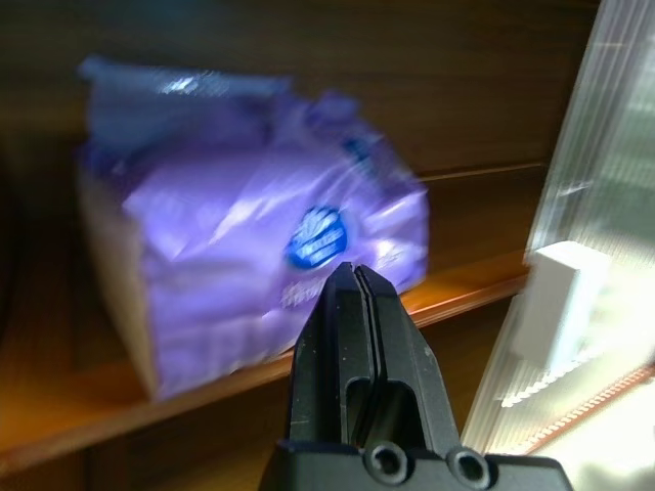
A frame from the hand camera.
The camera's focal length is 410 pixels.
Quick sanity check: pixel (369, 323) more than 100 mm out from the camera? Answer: No
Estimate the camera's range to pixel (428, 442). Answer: 64 mm
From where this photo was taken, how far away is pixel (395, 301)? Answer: 87 mm
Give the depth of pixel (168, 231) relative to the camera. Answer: 109 mm
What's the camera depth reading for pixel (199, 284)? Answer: 119 mm
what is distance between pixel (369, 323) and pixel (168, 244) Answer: 60 mm
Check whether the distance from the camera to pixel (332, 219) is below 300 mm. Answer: Yes
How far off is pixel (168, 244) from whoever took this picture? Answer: 108 mm
